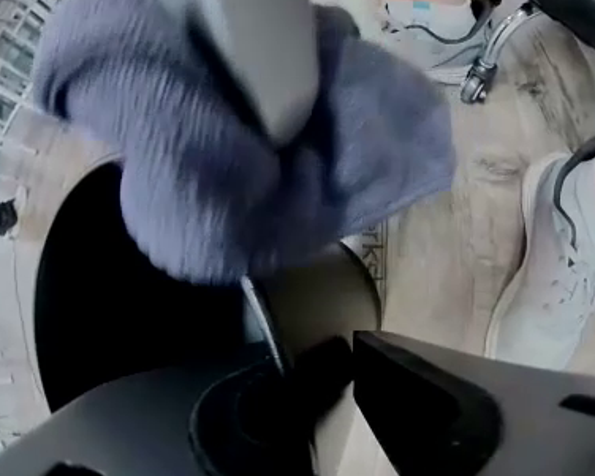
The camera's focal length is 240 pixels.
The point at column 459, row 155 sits 263 mm from the camera.
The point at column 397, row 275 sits 281 mm from the camera.
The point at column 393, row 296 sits 281 mm from the camera.
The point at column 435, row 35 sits 196 mm from the camera.
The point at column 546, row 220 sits 156 mm from the camera.
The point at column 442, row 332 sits 253 mm from the camera.
